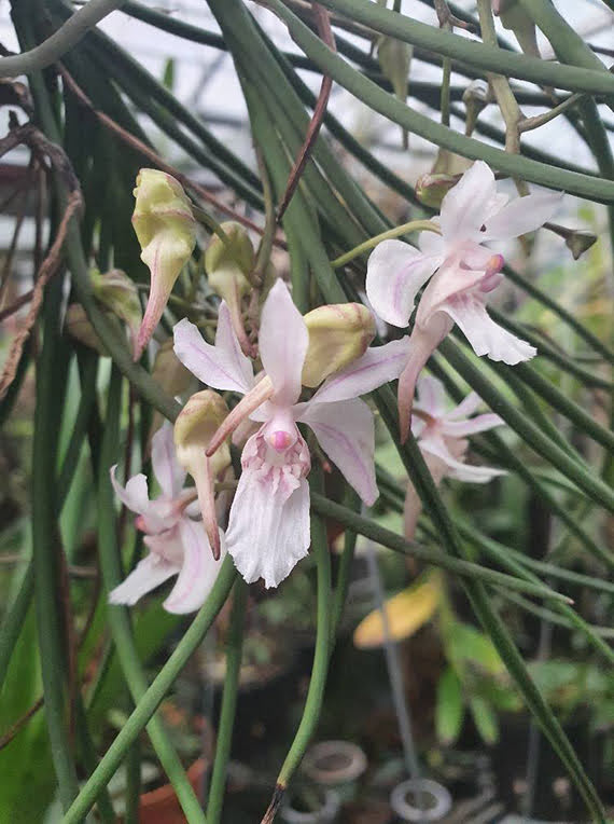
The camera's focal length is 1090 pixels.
Query: Camera distance of the pale pink orchid flower located at 278,431? Report lengths in centimeters. Number only.
Result: 16.5
Query: Camera distance of pixel 44,536? Report lengths in centimeters. Number only.
Result: 21.5
Query: Camera distance of pixel 431,325? Report lengths in centimeters. Number only.
Result: 17.0
Query: Camera distance of the orchid flower cluster located at 318,369? Report lengths in centimeters. Number only.
Result: 16.6
Query: Camera distance of the brown twig located at 155,156? Report lengths in centimeters. Number only.
Result: 22.0
